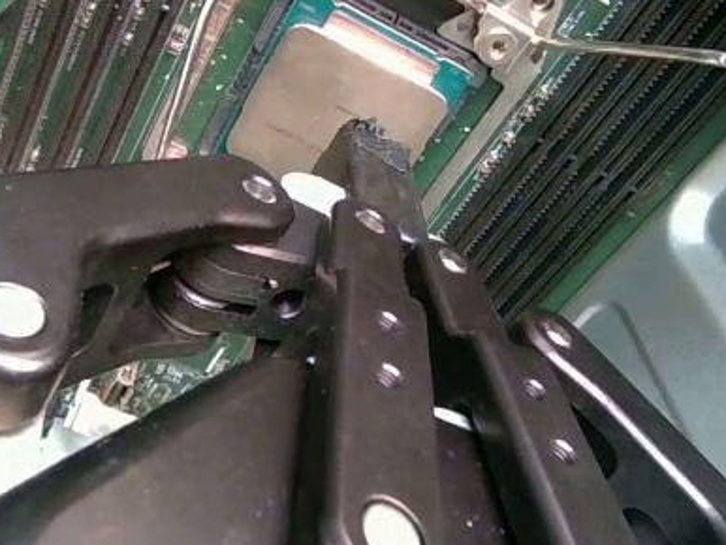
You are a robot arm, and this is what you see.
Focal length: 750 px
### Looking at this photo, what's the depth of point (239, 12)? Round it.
16 centimetres

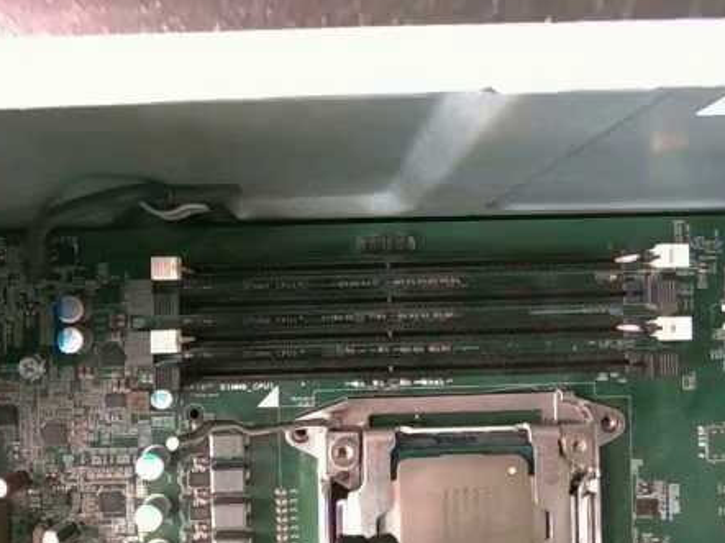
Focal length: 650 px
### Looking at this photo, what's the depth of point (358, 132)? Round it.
12 centimetres

